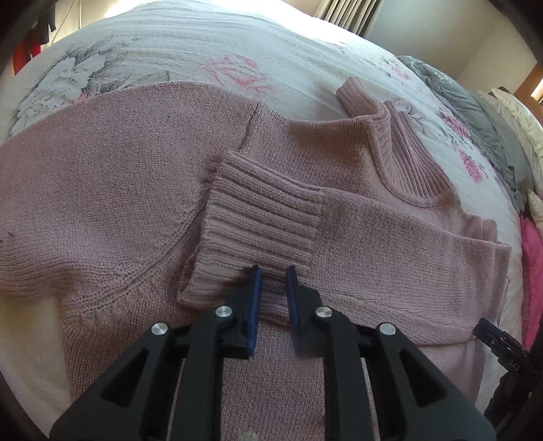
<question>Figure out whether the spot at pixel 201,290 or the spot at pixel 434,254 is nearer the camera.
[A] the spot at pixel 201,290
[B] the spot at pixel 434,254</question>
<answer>A</answer>
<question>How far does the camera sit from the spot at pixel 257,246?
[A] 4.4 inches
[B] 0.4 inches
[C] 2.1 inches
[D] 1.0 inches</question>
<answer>A</answer>
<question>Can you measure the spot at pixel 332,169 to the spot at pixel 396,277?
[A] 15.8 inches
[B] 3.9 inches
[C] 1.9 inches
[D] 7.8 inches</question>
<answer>B</answer>
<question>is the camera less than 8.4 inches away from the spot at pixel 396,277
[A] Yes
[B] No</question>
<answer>A</answer>
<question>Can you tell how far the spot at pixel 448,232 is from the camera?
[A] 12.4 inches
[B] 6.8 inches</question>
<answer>B</answer>
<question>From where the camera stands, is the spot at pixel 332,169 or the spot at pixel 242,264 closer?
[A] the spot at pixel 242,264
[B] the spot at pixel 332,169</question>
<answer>A</answer>
